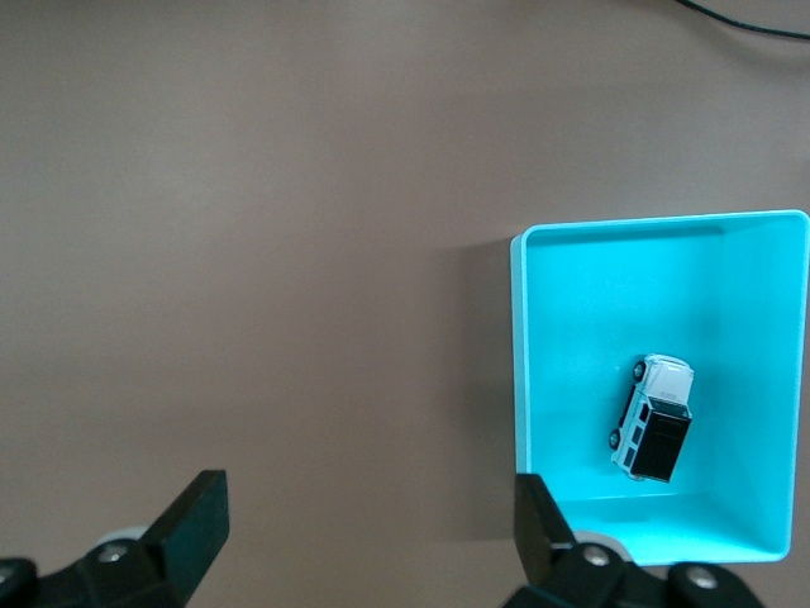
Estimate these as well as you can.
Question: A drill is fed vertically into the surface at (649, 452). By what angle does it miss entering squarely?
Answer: 3 degrees

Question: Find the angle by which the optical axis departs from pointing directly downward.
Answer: 9 degrees

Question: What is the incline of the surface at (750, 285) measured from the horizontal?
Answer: 87 degrees

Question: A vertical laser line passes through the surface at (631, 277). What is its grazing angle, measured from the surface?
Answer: 90 degrees

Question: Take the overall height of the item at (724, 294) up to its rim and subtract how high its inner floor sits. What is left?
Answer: 0.091 m

